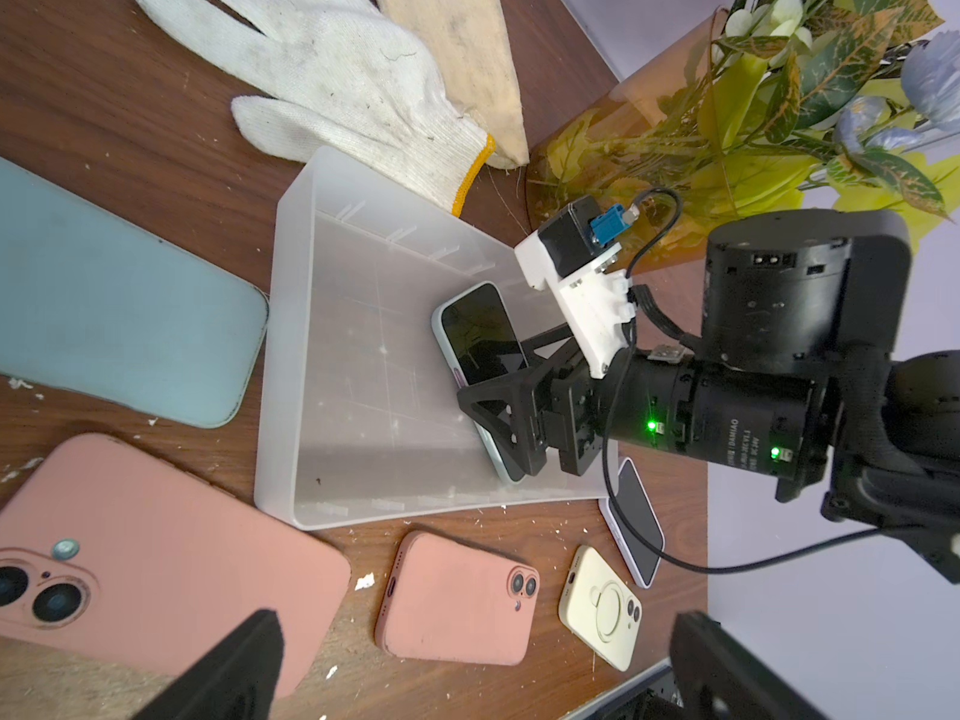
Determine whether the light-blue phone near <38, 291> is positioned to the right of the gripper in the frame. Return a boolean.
false
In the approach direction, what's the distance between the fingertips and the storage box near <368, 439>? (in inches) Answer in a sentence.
To be level with the storage box near <368, 439>, the gripper must still advance 6.3 inches.
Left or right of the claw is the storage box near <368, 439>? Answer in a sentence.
Relative to the gripper, the storage box near <368, 439> is on the left.
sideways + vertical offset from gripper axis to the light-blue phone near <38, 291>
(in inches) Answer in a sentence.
To line the gripper up with the light-blue phone near <38, 291> in its own frame, it should move 7.0 inches to the left and 1.7 inches up.
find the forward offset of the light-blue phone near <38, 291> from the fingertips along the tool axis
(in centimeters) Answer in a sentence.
The gripper's remaining advance to be level with the light-blue phone near <38, 291> is 10.1 centimeters.
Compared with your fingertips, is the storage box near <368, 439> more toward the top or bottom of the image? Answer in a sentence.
The storage box near <368, 439> is closer to the top edge than the fingertips.
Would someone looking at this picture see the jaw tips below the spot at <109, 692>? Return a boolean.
False.
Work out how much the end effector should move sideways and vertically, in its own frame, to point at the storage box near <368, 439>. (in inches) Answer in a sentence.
The alignment correction needed for the storage box near <368, 439> in the gripper frame is 2.7 inches to the left and 2.7 inches down.
